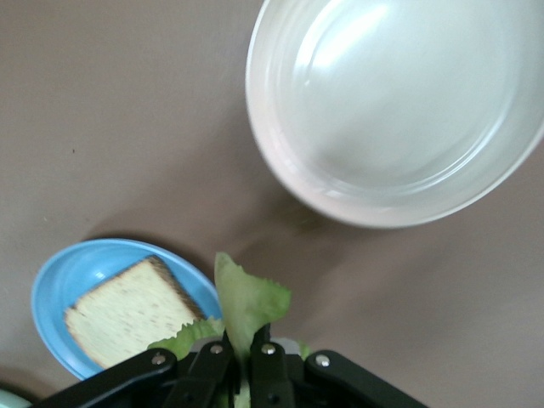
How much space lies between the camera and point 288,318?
12.55 inches

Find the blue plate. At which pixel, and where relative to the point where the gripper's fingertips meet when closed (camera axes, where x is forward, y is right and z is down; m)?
(59, 276), offset (0.138, -0.188, 0.006)

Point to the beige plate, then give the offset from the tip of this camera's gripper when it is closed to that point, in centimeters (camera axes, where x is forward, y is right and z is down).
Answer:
(289, 171), offset (8.3, 2.2, -8.5)

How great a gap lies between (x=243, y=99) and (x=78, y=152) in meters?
0.15

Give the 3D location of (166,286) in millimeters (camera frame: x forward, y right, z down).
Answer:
(295, -97, 72)

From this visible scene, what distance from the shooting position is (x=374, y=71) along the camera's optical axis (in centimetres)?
22.6

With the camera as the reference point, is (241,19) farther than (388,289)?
No

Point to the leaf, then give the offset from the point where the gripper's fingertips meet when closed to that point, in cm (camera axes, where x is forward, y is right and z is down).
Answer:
(247, 303), offset (-2.5, 0.0, -1.8)

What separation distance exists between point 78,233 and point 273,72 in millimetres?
232

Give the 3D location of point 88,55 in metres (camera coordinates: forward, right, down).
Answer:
(0.246, -0.140, -0.113)

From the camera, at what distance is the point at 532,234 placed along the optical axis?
0.26 metres

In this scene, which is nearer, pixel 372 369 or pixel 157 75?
pixel 157 75

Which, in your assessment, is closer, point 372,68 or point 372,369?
point 372,68

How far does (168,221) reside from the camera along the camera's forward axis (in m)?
0.29

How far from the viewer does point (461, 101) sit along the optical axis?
22.8 centimetres

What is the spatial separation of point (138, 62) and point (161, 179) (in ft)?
0.30

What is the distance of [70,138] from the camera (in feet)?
0.89

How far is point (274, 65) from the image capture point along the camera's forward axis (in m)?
0.22

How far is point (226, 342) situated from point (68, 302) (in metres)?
0.27

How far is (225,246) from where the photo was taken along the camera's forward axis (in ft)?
0.97
